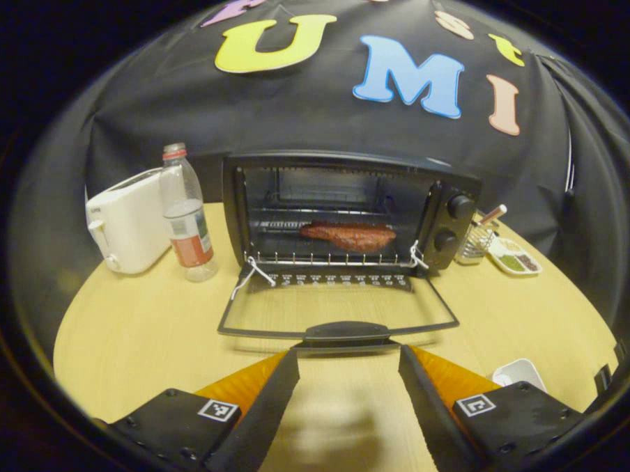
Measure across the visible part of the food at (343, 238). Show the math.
True span ≈ 12.7 cm
Edges: (309, 238), (394, 238)
Span in the image = 394 - 309 = 85 px
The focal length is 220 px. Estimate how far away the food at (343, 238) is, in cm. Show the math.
Distance = focal length × true span / span in the image = 220 × 12.7 / 85 = 32.9 cm
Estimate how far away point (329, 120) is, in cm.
49.1
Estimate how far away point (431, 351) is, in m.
0.244
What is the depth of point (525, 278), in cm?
38.5
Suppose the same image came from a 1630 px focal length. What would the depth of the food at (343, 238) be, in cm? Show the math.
Distance = focal length × true span / span in the image = 1630 × 12.7 / 85 = 243.5 cm
